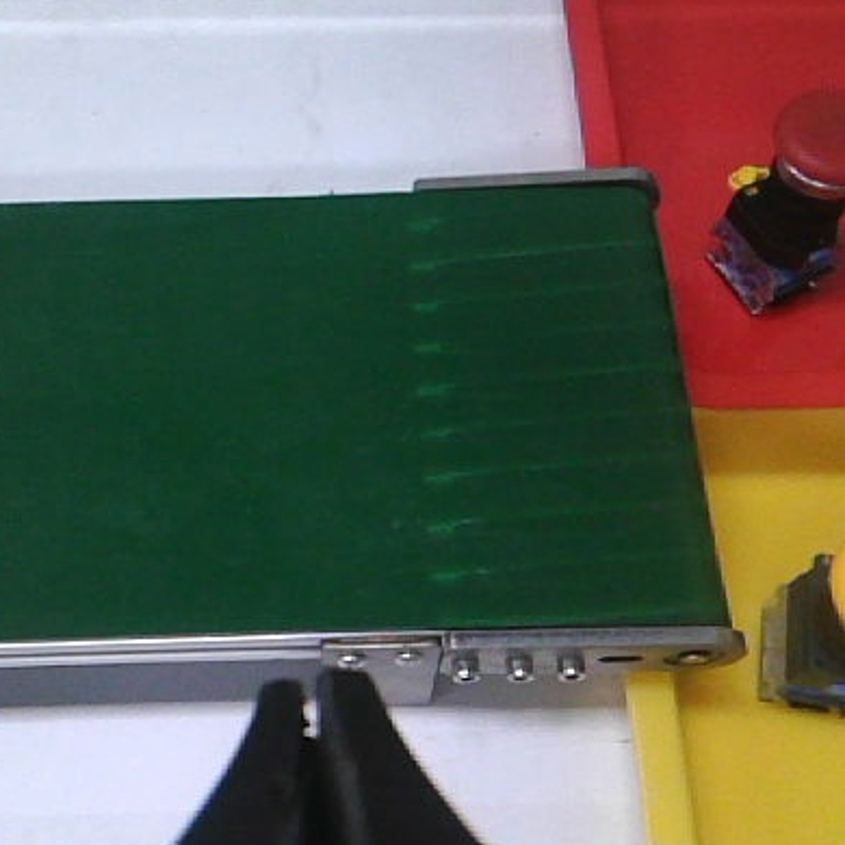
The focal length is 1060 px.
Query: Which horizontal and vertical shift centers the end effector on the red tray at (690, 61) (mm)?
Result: Right: 157mm, up: 73mm.
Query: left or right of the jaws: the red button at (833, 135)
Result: Right.
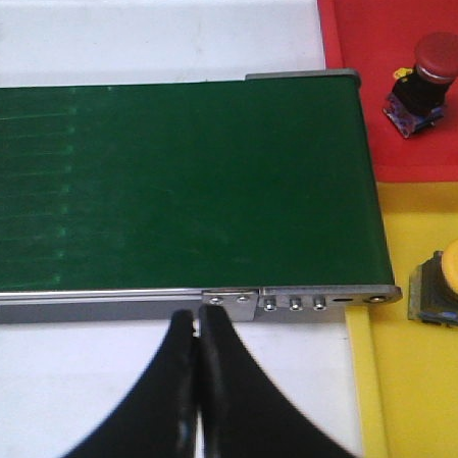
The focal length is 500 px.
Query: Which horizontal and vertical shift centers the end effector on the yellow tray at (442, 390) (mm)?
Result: Right: 152mm, down: 149mm.
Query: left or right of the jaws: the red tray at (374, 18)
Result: Right.
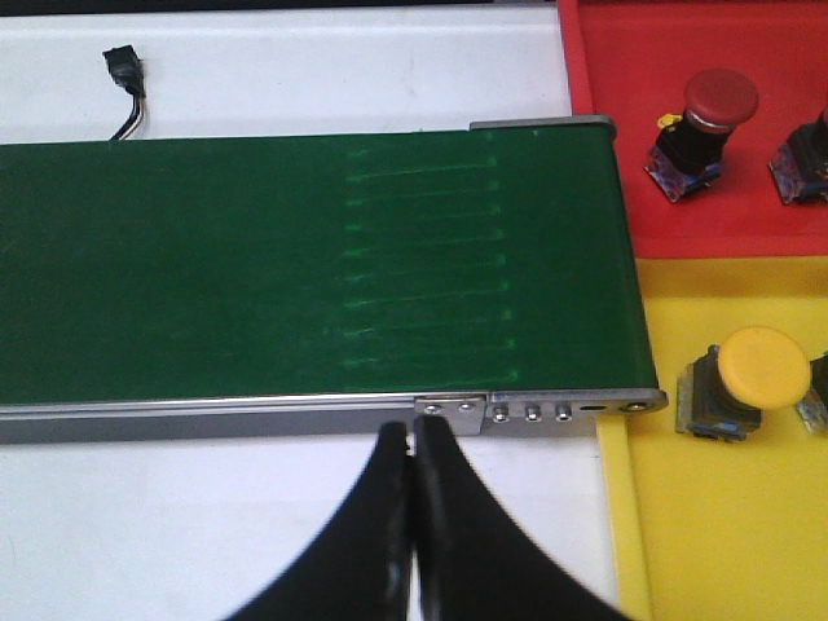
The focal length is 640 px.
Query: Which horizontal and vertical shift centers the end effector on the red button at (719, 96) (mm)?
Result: Right: 160mm, up: 50mm.
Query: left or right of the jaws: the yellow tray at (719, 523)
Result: Right.
